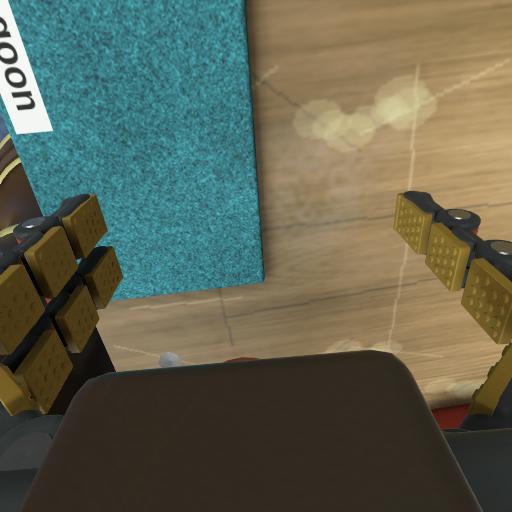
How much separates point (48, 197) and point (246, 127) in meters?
0.121

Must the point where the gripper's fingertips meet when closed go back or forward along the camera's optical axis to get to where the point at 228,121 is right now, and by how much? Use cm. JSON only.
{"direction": "forward", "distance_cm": 2.8}

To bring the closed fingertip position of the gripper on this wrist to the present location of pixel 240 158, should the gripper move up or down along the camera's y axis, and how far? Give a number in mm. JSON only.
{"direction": "up", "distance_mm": 41}

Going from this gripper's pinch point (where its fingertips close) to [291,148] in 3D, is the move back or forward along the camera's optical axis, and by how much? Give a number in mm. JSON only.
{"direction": "forward", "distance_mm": 49}

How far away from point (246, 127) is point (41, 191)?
0.122 m

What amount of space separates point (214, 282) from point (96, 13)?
161 mm

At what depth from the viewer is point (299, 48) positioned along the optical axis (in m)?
0.191

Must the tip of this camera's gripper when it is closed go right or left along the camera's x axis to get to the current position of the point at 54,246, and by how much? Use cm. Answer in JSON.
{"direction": "left", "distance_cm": 6.7}

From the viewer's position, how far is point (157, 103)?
188mm

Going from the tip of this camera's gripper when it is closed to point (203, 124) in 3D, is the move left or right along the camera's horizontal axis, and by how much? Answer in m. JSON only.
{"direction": "left", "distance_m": 0.027}

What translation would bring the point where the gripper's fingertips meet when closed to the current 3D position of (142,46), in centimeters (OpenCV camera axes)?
(-5.3, -8.7, 0.7)

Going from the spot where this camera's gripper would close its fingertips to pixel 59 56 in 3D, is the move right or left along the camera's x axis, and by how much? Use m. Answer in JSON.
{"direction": "left", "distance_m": 0.093}

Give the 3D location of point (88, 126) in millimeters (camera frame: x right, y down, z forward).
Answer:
(-89, -69, 191)

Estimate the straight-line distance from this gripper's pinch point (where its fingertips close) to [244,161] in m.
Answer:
0.057

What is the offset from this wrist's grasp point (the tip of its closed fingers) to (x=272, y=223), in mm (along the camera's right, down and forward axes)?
(13, -7, 73)

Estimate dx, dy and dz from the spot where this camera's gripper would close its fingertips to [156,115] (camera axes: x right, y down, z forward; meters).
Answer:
(-0.051, -0.060, 0.023)

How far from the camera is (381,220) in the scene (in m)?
0.248

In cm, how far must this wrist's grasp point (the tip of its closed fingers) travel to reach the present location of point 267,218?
7.2

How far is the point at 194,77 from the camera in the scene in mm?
184

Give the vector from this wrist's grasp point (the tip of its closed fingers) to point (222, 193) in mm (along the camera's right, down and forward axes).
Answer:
(-18, -23, 49)
